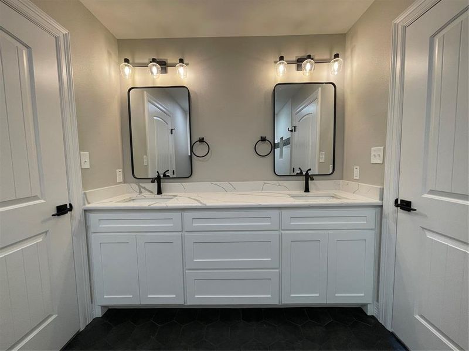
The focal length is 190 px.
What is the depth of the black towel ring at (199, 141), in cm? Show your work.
Endpoints: (200, 137), (200, 158)
Real span ≈ 21.0 cm
Span in pixels = 158 − 137 = 21 px
Distance from the camera = focal length × real span / span in pixels = 190 × 21.0 / 21 = 190.0 cm
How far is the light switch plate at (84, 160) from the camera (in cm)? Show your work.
Endpoints: (84, 151), (85, 169)
Real span ≈ 13.2 cm
Span in pixels = √((85 − 84)² + (169 − 151)²) = 18 px
Distance from the camera = focal length × real span / span in pixels = 190 × 13.2 / 18 = 139.3 cm
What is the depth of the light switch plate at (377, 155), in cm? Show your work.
Endpoints: (377, 146), (377, 164)
Real span ≈ 13.0 cm
Span in pixels = 164 − 146 = 18 px
Distance from the camera = focal length × real span / span in pixels = 190 × 13.0 / 18 = 137.2 cm
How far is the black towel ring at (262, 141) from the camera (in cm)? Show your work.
Endpoints: (263, 136), (263, 157)
Real span ≈ 21.4 cm
Span in pixels = 157 − 136 = 21 px
Distance from the camera = focal length × real span / span in pixels = 190 × 21.4 / 21 = 193.6 cm
